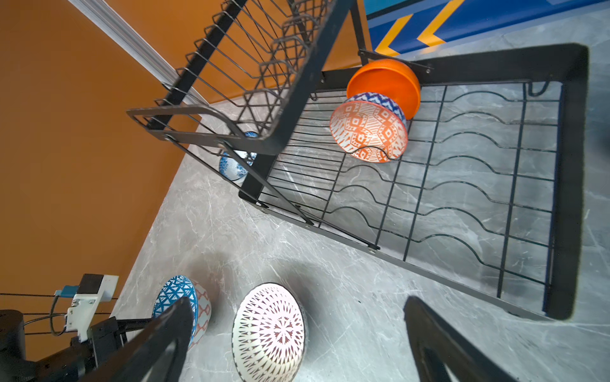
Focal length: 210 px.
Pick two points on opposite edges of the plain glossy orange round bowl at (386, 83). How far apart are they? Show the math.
Real size ~ 9.8 cm
Edges: (355, 72), (420, 96)
Size in the image = sqrt((420 - 355)**2 + (96 - 72)**2) = 69 px
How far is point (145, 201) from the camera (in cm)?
66.2
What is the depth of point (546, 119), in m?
0.275
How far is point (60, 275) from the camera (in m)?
0.509
